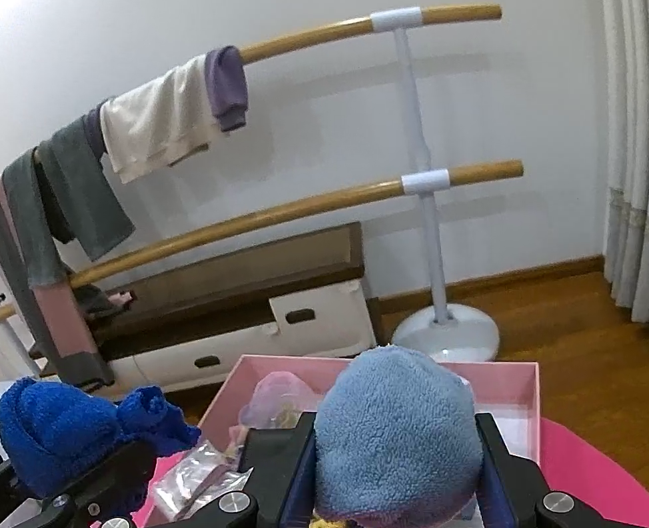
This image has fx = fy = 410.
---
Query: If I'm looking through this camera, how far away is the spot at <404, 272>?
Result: 1.64 m
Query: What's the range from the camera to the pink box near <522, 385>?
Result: 0.31 m
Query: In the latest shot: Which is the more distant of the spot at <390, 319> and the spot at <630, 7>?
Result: the spot at <390, 319>
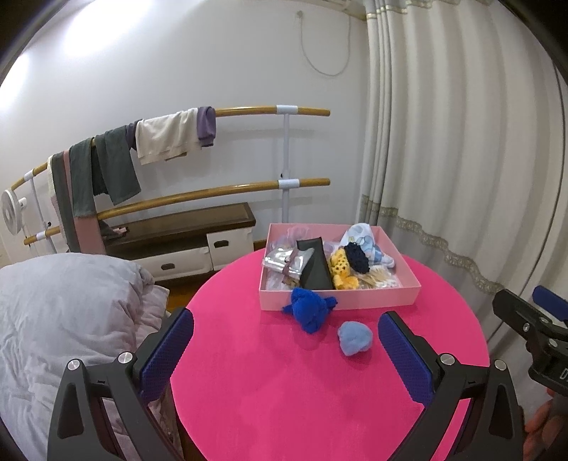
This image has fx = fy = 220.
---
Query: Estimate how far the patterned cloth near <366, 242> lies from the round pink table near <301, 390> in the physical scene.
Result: 0.30 m
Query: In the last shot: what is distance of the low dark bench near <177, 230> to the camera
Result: 1.28 m
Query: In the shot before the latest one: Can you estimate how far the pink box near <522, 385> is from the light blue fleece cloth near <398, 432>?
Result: 0.27 m
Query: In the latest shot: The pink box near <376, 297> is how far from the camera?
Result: 0.34 m
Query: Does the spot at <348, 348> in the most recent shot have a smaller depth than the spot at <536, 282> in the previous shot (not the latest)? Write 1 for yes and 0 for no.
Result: 1
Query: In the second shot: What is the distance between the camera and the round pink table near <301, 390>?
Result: 0.23 m
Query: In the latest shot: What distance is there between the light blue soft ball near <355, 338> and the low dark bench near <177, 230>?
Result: 1.28 m
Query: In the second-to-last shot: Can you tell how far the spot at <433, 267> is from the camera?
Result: 1.33 m
